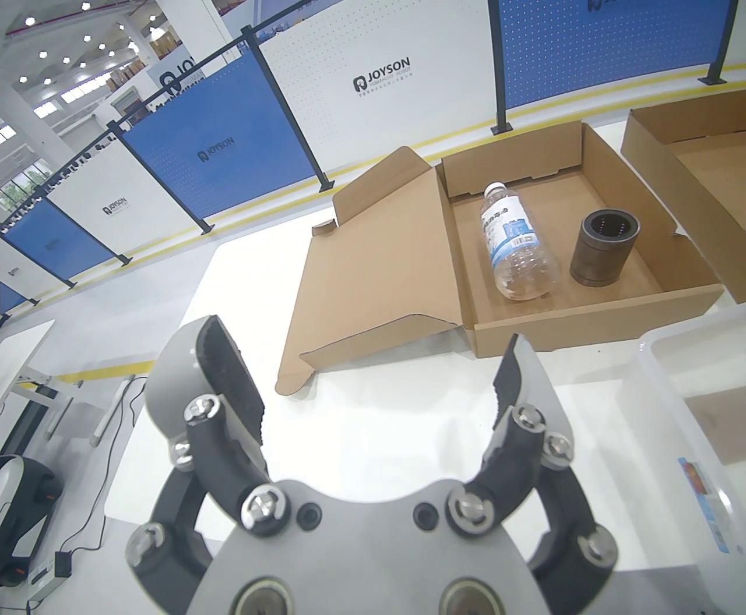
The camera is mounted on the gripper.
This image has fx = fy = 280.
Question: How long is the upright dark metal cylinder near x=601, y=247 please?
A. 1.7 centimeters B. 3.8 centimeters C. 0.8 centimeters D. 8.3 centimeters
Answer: D

